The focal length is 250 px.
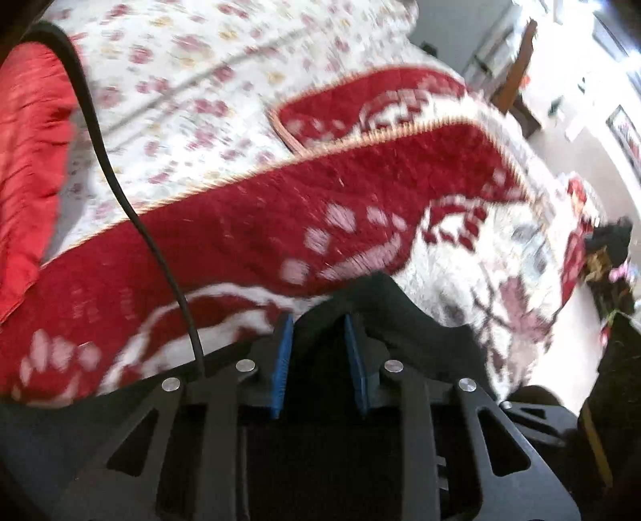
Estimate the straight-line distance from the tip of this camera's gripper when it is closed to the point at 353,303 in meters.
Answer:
0.024

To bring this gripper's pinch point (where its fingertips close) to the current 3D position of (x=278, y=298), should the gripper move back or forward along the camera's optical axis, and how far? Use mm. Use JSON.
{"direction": "forward", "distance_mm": 25}

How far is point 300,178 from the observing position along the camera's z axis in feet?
0.696

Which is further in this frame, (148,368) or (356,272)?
(356,272)

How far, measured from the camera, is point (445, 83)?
1.090ft

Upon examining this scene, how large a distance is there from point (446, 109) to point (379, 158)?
188mm

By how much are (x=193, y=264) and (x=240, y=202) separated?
0.066 metres

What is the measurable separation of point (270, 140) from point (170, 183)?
0.434 feet

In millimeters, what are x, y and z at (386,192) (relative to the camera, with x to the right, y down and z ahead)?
(67, -69, 229)

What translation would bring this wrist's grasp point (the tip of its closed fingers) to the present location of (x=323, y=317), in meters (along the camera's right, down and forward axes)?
(0.004, -0.005, 0.002)

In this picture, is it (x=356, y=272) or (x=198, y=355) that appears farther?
(x=356, y=272)

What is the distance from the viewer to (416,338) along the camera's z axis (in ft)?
0.412

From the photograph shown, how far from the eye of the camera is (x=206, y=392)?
6.5 centimetres

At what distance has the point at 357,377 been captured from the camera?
3.17 inches

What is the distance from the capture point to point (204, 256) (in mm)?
155

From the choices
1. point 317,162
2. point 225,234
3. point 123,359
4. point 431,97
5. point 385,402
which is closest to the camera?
point 385,402

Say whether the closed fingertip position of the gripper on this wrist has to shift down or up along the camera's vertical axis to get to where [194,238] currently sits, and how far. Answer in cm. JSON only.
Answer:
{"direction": "up", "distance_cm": 5.2}

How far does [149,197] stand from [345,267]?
20.8 centimetres

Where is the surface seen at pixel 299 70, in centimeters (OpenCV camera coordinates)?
(-2.7, -29.8, 29.8)

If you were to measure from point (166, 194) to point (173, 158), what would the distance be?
2.89 inches

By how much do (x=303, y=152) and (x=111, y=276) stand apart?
246 millimetres

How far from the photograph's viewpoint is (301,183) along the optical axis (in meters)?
0.209

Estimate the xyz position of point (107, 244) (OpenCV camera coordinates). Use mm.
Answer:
(-162, -14, 139)

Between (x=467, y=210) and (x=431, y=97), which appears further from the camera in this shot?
(x=431, y=97)

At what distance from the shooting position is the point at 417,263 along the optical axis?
193 mm

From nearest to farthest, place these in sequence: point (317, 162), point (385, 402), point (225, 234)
point (385, 402) < point (225, 234) < point (317, 162)

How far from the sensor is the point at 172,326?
0.127 metres
